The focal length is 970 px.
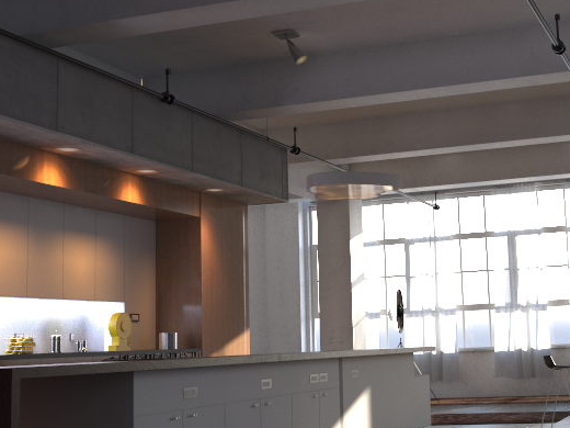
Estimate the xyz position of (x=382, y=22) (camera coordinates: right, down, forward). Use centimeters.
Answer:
(90, -178, 899)

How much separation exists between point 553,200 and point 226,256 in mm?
8286

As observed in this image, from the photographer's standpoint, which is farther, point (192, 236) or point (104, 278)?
point (192, 236)

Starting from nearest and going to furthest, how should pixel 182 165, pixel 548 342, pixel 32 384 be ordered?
1. pixel 32 384
2. pixel 182 165
3. pixel 548 342

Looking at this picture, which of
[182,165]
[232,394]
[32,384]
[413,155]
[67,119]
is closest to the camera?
[32,384]

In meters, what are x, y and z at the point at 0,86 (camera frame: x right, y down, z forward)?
(-2.01, -0.91, 7.27)

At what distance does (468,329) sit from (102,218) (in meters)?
9.45

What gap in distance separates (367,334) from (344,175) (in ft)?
28.7

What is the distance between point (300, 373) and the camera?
25.0 feet

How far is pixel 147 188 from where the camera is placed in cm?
978

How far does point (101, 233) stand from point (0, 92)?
2923mm

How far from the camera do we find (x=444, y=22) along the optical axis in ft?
29.5

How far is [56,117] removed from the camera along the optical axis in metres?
7.80

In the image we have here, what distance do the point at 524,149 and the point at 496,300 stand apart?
363 centimetres

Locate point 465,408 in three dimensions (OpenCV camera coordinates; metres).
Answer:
(2.71, 2.94, 14.44)

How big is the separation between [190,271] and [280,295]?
8.46 m

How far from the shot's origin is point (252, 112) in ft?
33.9

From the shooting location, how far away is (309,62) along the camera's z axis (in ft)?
32.8

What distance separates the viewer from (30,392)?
5893mm

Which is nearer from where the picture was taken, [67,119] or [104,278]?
[67,119]

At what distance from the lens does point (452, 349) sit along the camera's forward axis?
1743cm

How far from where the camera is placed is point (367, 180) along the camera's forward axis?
10074 mm
